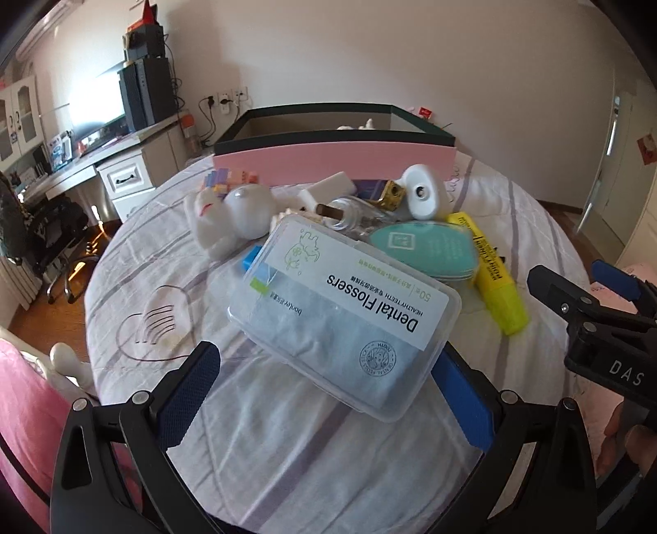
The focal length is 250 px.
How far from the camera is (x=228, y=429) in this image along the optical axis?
94mm

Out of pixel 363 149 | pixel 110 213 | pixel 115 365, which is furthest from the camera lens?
pixel 110 213

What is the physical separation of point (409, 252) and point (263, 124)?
406mm

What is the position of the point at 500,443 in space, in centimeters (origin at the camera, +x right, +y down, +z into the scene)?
(4.6, 4.5, 4.1)

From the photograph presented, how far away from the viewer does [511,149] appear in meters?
1.351

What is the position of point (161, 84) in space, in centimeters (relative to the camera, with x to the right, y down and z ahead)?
(-80.6, -92.8, 81.1)

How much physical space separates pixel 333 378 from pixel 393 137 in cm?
25.4

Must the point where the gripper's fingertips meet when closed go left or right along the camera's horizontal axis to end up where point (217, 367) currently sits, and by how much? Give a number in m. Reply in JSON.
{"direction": "left", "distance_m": 0.049}

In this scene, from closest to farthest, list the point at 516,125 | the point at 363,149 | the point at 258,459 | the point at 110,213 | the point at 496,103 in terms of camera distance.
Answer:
the point at 258,459 → the point at 363,149 → the point at 496,103 → the point at 516,125 → the point at 110,213

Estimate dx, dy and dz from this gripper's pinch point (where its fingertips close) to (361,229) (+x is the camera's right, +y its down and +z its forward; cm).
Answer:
(2.6, -6.1, 3.0)

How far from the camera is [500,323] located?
0.126 metres

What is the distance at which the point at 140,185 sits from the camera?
0.862 meters

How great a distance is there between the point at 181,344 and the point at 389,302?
0.378 ft

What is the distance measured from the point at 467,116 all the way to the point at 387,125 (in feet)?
4.372

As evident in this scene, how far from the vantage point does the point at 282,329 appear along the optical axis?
98 millimetres

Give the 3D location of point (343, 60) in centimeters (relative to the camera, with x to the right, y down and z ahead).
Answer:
(11.4, -111.9, 100.1)

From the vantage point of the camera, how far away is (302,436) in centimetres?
9.3

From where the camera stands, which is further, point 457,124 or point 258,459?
point 457,124

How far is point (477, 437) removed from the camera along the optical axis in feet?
0.188

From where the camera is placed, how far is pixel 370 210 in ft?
0.545

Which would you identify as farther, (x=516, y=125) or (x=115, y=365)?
(x=516, y=125)

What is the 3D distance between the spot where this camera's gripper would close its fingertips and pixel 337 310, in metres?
0.040

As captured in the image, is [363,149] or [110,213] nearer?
[363,149]

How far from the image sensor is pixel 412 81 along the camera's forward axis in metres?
1.087

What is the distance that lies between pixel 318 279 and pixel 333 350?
29mm

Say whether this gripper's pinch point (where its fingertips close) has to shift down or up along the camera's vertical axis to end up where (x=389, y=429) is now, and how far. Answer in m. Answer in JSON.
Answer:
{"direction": "down", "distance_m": 0.036}

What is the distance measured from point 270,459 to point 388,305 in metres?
0.083
